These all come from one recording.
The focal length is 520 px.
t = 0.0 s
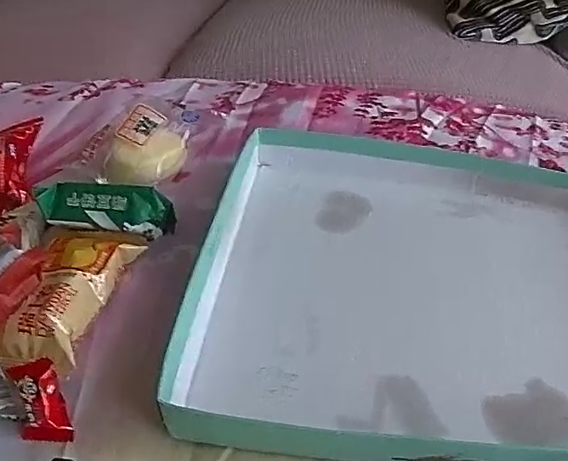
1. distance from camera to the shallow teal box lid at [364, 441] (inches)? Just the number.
7.9
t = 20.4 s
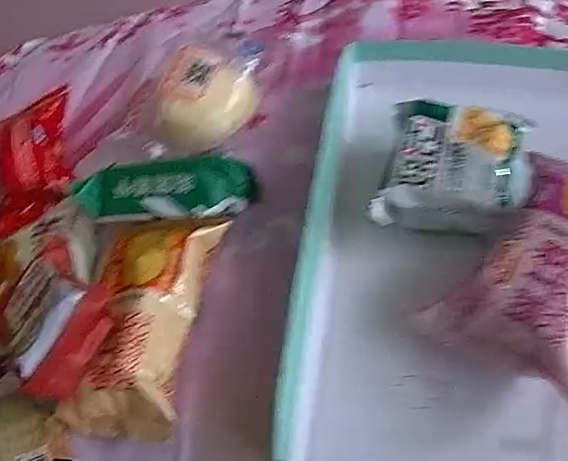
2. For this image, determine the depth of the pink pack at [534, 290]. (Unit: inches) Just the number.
6.4
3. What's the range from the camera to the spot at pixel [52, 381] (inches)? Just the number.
7.1
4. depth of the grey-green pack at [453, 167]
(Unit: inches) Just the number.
8.5
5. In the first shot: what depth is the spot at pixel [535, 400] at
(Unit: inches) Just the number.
9.2
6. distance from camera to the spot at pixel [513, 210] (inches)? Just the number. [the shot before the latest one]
14.1
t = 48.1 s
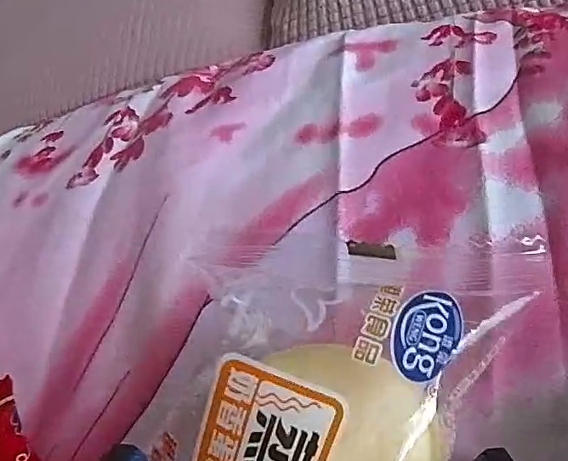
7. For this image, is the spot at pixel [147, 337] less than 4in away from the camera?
Nope.
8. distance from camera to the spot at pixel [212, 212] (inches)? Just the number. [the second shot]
9.2
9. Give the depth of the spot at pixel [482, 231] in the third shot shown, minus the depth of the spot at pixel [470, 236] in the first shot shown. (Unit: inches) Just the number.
-7.4
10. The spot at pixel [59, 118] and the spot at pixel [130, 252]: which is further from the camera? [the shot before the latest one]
spot at pixel [59, 118]
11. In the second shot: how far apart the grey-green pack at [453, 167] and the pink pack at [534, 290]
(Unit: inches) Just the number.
2.8
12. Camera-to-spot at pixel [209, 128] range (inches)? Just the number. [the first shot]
16.7
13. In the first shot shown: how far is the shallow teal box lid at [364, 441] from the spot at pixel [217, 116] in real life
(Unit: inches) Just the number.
12.6
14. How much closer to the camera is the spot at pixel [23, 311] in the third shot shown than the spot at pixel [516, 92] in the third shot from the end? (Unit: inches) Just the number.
13.4
